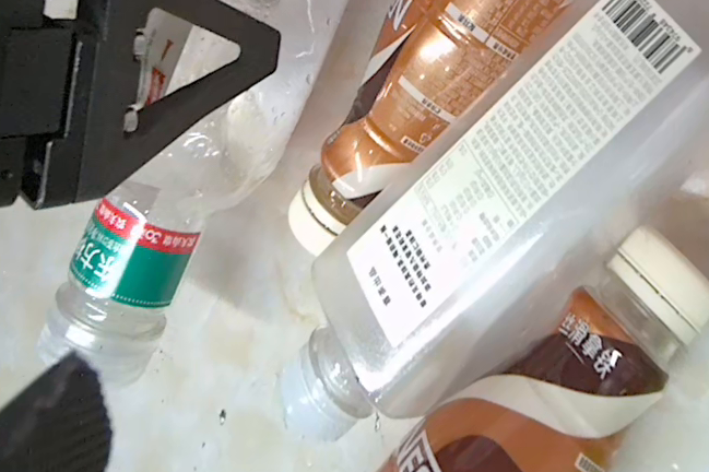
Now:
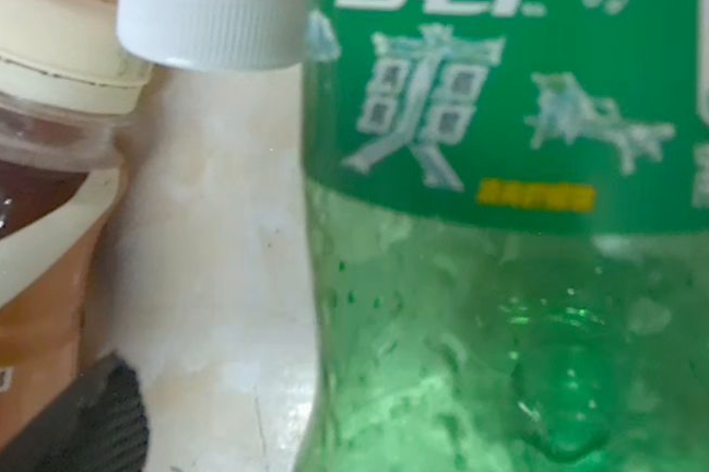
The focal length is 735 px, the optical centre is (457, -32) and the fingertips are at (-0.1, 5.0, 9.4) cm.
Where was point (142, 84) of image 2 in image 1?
[701, 331]
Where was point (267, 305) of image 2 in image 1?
out of view
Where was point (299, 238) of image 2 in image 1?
out of view
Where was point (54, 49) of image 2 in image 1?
[683, 298]
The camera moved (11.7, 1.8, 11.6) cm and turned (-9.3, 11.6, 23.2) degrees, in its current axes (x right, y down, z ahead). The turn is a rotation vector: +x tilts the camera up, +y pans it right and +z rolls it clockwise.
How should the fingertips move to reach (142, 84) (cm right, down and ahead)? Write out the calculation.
Same point in image 1: (701, 331)
Lens distortion: small
Corrected for the turn = (701, 331) rotated by (9.3, -11.6, -23.2) degrees = (625, 98)
Shift in x = 625 - 142 = 483 px
Pixels from centre = 625 - 457 = 168 px
Depth = (focal length × move right - pixels from centre × move ahead) / shift = (735 × 11.7 - 168 × 11.6) / 483 = (8599.5 - 1948.8) / 483 = 6650.7 / 483 = 13.8 cm
Right of the camera = (x - centre x) × depth / focal length = (142 - 457) × 13.8 / 735 = -5.9 cm
Down from the camera = (y - centre y) × depth / focal length = (84 - (-32)) × 13.8 / 735 = 2.2 cm
Offset = (right, down, depth) - fingertips = (-5.9, 2.2, 13.8) - (-0.1, 5.0, 9.4) = (-5.8, -2.8, 4.4) cm
Between the fingers? no
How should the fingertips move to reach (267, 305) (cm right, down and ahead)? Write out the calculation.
Same point in image 1: out of view, so can't triangulate
Depth by eye ≈ 14.3 cm
Right of the camera ≈ -3.7 cm
Down from the camera ≈ 6.2 cm
Offset = (right, down, depth) - fingertips = (-3.7, 6.2, 14.3) - (-0.1, 5.0, 9.4) = (-3.6, 1.2, 4.9) cm
Between the fingers? no
